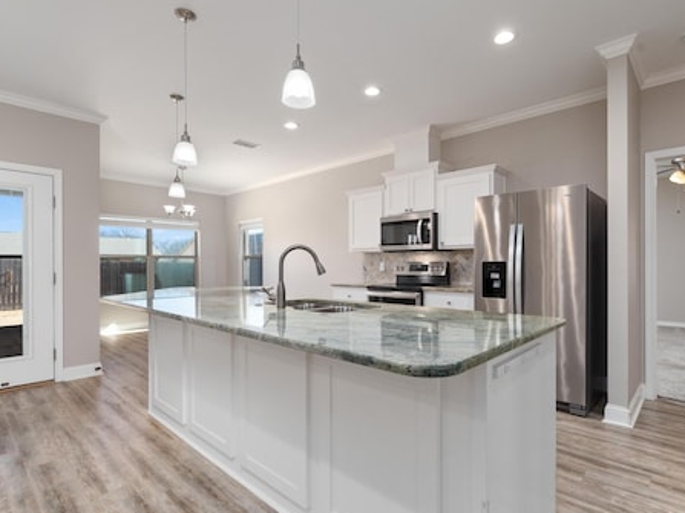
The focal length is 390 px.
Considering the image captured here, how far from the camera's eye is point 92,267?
13.8ft

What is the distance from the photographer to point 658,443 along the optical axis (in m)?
2.36

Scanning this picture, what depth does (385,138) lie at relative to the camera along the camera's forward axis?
4.82 meters

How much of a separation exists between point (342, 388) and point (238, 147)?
4557 millimetres

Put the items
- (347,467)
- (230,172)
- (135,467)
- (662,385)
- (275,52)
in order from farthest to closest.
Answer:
(230,172), (662,385), (275,52), (135,467), (347,467)

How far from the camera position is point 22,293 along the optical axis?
383 cm

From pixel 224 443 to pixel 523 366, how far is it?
1689 mm

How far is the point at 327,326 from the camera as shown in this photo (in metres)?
1.57

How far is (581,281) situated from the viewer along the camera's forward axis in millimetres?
2805

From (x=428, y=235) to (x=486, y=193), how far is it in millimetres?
770

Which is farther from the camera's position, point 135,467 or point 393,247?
point 393,247

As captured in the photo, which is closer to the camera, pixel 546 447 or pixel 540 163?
pixel 546 447

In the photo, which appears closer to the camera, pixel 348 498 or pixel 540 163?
pixel 348 498

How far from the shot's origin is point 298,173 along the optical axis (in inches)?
262

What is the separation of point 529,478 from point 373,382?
689mm

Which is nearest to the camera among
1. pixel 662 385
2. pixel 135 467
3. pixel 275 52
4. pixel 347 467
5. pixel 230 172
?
pixel 347 467

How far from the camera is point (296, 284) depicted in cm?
668

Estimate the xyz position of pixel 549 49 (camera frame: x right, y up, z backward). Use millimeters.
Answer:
(1541, 1529, -2794)

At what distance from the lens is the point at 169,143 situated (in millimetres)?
5216

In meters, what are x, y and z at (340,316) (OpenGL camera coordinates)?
(0.00, -0.30, -1.90)

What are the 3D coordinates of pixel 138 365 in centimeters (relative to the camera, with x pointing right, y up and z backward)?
(-236, -128, -465)

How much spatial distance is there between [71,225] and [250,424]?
3.32 m

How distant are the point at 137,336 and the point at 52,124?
378 centimetres
